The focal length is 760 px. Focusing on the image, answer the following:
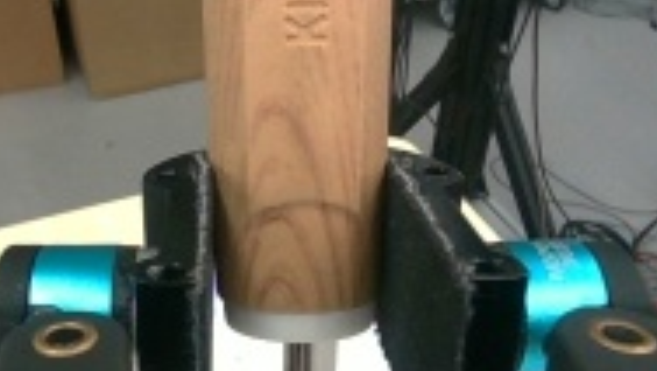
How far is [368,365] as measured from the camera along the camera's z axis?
47.1 cm

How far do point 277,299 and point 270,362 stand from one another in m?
0.38

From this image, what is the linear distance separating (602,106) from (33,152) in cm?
137.4

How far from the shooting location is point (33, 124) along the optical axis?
5.818 ft

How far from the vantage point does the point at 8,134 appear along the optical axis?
1.74m

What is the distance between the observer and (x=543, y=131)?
1874 millimetres

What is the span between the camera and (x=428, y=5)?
2272 mm

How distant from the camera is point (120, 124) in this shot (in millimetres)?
1795

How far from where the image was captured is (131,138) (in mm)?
1756

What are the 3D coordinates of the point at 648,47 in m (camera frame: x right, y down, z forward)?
(0.854, -0.375, 2.207)

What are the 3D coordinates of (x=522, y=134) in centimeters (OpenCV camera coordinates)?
(34.4, -9.2, 144.6)

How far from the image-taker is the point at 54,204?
155.8 centimetres

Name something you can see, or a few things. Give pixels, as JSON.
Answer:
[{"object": "wooden-handled strainer", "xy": [298, 33]}]
